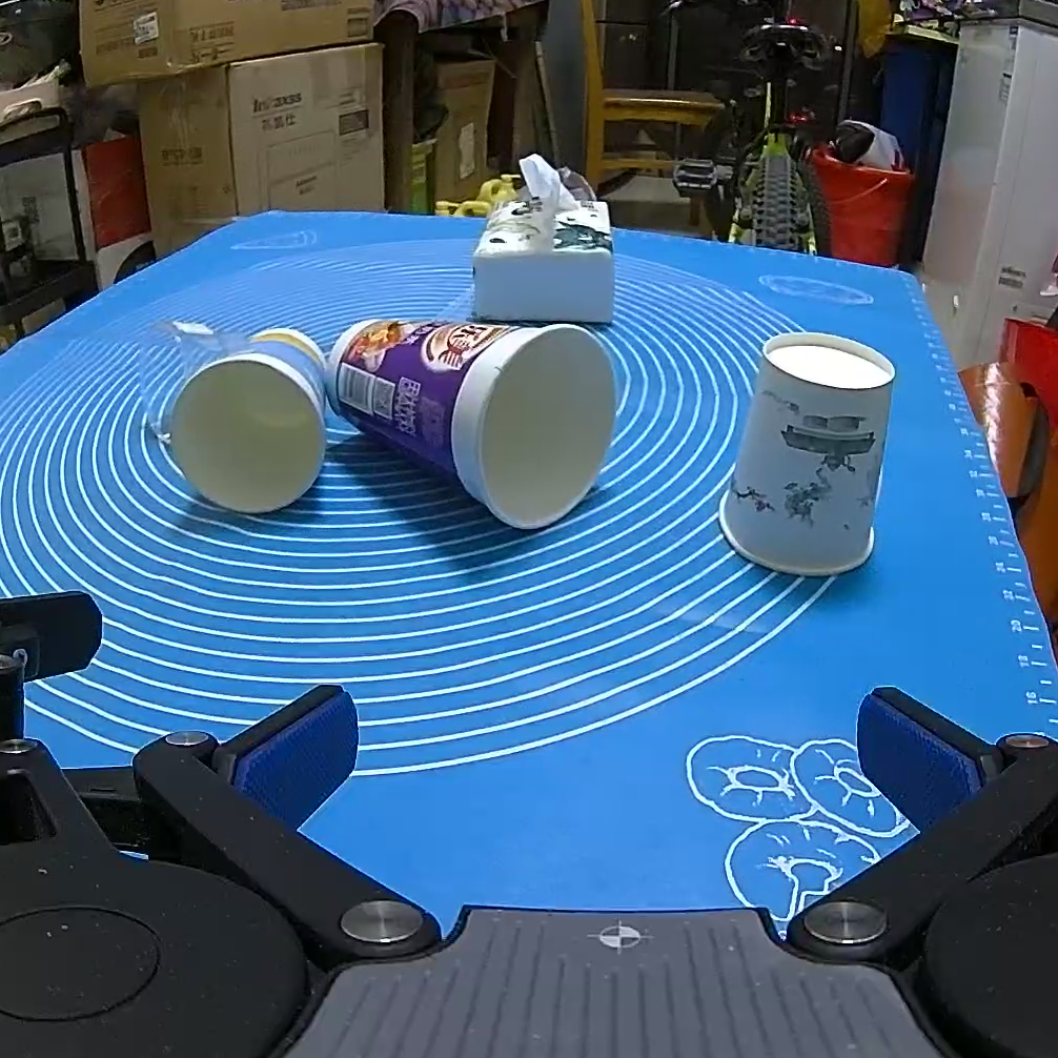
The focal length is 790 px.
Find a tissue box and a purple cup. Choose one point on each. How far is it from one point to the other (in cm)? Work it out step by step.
Tissue box: pixel (546, 261), depth ≈ 47.2 cm
Purple cup: pixel (476, 416), depth ≈ 27.6 cm
Difference in the image plane ≈ 12.3 cm
Depth difference = 47.2 - 27.6 = 19.6 cm
Total distance = √(difference in the image plane² + depth difference²) = √(12.3² + 19.6²) = 23.1 cm
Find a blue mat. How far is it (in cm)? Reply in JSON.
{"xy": [514, 667], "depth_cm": 25.7}
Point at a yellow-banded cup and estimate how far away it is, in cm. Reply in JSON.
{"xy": [252, 416], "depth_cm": 29.7}
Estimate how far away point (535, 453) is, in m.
0.303
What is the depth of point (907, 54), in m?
1.848
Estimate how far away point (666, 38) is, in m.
2.713
